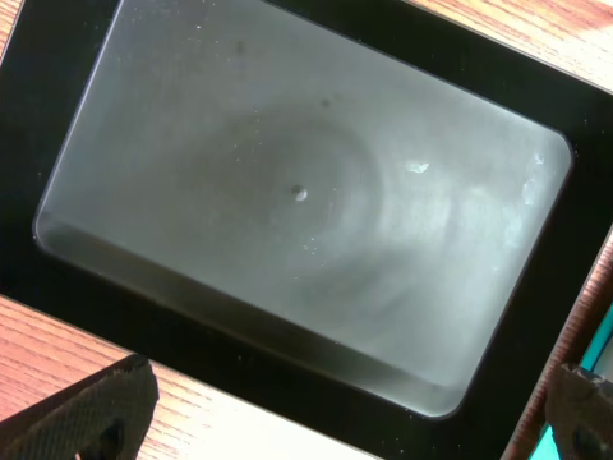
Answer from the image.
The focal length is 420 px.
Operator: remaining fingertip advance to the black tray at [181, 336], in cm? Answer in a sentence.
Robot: Depth-wise, along the approach, the black tray at [181, 336] lies in front of the fingers by 9 centimeters.
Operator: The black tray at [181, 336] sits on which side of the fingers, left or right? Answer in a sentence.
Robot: With the gripper as reference, the black tray at [181, 336] sits to the left.
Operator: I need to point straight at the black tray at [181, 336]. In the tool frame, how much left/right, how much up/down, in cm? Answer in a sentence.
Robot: In gripper coordinates, pointing the fingers straight at the black tray at [181, 336] calls for a shift of 9 centimeters to the left and 7 centimeters down.
